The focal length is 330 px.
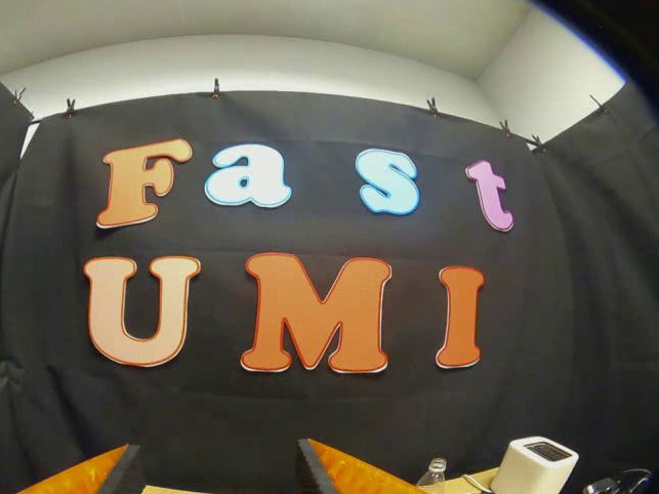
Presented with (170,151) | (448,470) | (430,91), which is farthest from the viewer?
(430,91)

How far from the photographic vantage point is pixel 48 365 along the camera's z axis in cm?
56.2

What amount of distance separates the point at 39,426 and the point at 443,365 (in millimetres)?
1075

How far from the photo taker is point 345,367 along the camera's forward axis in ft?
2.328

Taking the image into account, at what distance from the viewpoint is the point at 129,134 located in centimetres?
87.9

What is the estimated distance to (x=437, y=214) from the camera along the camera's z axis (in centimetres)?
90.9

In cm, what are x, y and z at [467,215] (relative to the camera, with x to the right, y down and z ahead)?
(42.9, -11.8, 93.1)

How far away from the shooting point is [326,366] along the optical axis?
715mm

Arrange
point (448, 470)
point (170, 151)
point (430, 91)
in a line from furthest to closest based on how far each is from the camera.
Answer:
point (430, 91) → point (170, 151) → point (448, 470)

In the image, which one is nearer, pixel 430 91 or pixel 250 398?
pixel 250 398

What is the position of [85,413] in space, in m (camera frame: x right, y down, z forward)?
(-0.601, 0.490, 0.563)

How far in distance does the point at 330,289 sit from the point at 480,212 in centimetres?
56.7

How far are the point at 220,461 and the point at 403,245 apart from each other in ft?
2.521

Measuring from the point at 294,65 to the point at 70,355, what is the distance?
7.158 feet

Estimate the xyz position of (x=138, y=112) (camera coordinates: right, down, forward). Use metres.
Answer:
(-0.606, -0.578, 0.931)

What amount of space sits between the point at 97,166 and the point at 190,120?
343 mm

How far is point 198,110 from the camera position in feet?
3.146

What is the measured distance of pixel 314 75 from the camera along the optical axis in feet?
6.147

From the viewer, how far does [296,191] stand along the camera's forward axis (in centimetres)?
86.1

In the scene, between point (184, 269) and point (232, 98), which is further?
point (232, 98)

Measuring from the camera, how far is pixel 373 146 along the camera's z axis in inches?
38.62

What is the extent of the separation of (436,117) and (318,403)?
3.779ft

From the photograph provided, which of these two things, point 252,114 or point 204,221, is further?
point 252,114
